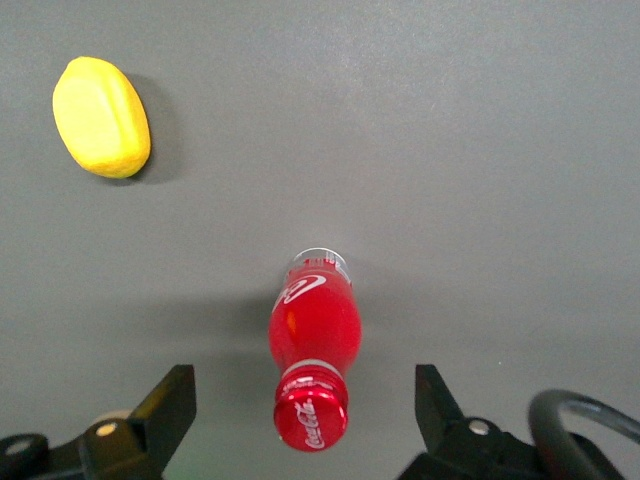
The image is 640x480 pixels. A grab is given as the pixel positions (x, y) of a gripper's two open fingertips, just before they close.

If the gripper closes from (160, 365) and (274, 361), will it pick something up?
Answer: No

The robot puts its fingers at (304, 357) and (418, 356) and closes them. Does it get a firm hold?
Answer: No

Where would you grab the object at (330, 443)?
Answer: [[255, 360], [369, 361]]

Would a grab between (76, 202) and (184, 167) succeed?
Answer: No

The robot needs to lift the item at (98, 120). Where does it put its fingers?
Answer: [[98, 56], [122, 184]]

